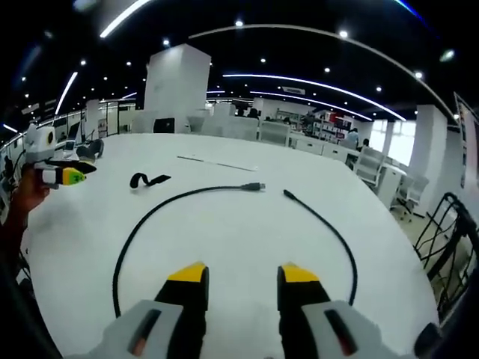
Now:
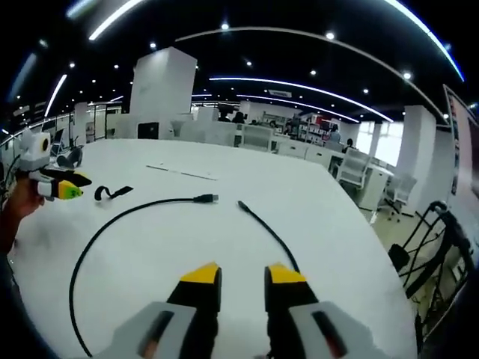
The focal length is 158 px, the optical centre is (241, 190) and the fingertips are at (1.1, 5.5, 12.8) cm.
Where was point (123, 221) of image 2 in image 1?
[169, 208]
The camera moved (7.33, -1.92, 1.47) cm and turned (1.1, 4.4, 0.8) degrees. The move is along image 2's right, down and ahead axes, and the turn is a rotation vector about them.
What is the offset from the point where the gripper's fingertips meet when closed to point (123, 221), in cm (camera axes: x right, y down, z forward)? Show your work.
Same point in image 1: (169, 208)
Lens distortion: too large to triangulate
Depth ~ 22.8 cm
Right of the camera ~ -21.8 cm
Down from the camera ~ 5.7 cm
From the fingertips = (right, down, depth) - fingertips = (-21.8, 5.7, 22.8) - (1.1, 5.5, 12.8) = (-22.9, 0.2, 10.0) cm
If I closed now, would that point be between the fingertips? no
